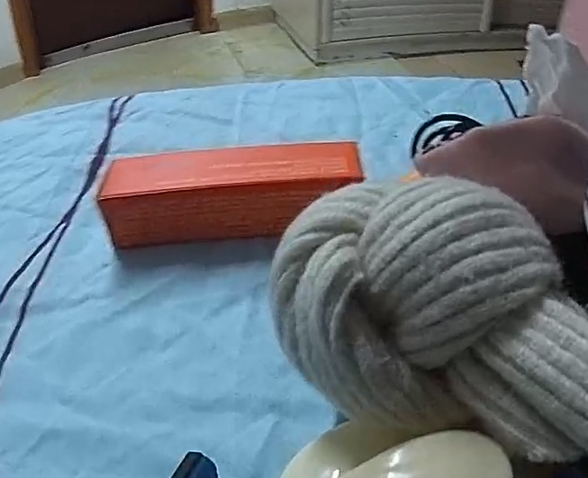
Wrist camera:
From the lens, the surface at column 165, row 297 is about 17.6 centimeters away.
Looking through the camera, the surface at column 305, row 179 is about 18.2 centimeters away.
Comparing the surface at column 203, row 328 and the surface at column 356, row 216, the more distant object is the surface at column 203, row 328.
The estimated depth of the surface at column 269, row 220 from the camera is 19.1 centimeters.
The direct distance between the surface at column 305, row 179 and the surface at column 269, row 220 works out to 2.0 centimeters.
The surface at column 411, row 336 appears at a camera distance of 10.1 centimeters.
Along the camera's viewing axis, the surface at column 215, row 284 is 17.9 centimeters out.
